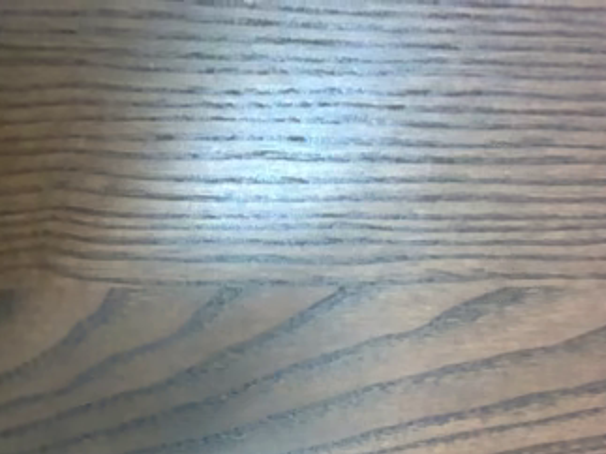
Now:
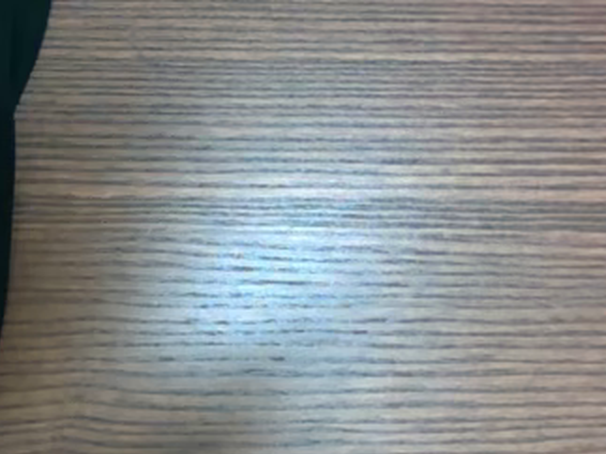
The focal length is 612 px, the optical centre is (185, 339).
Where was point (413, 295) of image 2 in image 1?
[463, 60]
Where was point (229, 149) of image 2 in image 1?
out of view
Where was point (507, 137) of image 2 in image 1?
out of view
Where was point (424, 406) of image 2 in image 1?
[465, 199]
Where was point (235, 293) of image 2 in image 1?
[248, 54]
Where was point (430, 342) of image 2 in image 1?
[478, 121]
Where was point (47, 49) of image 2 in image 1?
out of view
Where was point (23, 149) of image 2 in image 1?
out of view
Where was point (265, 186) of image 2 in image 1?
out of view
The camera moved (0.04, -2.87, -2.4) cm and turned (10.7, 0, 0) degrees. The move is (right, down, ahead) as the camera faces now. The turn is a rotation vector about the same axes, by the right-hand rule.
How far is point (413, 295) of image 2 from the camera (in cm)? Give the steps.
Match in image 1: (463, 60)
Lens distortion: small
Without the rotation = (463, 60) rotated by (-10.7, 0, 0) degrees = (445, 189)
Parallax in y = 189 - 295 = -106 px
Pixels from centre = 189 - 339 = -150 px
Depth = (focal length * move down - pixels from centre * move ahead) / parallax = (612 * (-2.87) - (-150) * (-2.4)) / (-106) = (-1756.44 - 360) / (-106) = -2116.44 / (-106) = 20.0 cm
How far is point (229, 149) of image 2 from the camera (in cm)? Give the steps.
Match in image 1: out of view, so can't triangulate
Estimated depth ~ 18.8 cm
